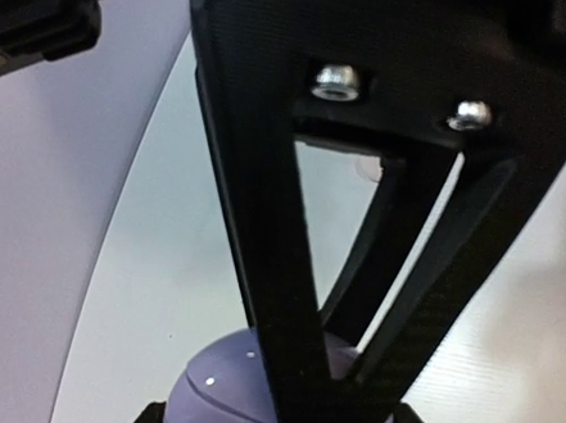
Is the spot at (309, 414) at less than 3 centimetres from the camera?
No
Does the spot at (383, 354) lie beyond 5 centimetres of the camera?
Yes
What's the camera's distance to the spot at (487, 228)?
6.2 centimetres
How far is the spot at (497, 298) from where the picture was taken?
34.0 centimetres
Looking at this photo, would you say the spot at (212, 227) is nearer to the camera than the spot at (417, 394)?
No
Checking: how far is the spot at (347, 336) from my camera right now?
9.9 centimetres
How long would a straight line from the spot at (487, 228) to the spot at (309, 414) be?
4.2 centimetres
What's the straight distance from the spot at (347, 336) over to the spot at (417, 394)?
29.5 centimetres
